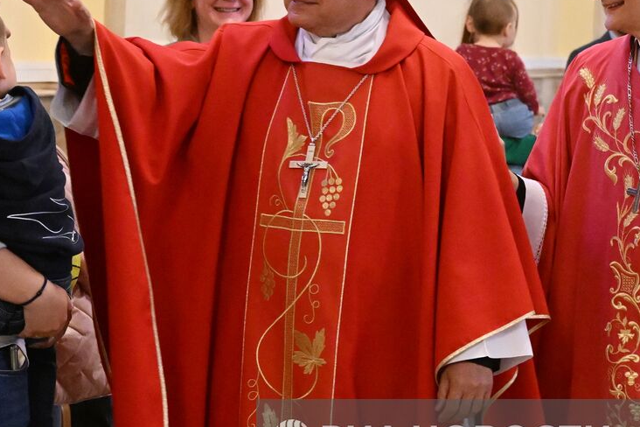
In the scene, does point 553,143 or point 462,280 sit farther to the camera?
point 553,143

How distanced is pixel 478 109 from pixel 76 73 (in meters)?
0.83

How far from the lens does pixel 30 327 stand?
2532 millimetres

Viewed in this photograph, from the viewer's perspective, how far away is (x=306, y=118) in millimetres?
2893

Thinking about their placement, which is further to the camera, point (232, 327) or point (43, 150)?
point (232, 327)

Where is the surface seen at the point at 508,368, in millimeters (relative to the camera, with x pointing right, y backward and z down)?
(380, -2821, 313)

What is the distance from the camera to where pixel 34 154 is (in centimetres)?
245

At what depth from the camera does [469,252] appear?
276 centimetres

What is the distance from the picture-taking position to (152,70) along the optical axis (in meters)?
2.84

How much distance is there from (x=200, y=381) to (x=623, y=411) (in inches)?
37.0

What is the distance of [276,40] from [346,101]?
0.69 feet

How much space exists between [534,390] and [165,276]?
829mm

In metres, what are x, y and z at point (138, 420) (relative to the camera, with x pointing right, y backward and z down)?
(-0.36, -2.75, 0.41)

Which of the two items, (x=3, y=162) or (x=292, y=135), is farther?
(x=292, y=135)

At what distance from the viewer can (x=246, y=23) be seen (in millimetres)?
3041

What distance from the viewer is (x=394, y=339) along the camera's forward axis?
9.43ft

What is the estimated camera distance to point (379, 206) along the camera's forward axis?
9.35 ft

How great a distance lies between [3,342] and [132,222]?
377 millimetres

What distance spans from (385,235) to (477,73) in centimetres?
351

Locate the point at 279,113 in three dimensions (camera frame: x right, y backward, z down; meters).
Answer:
(-0.09, -2.91, -0.21)

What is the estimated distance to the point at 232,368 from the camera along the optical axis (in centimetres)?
291
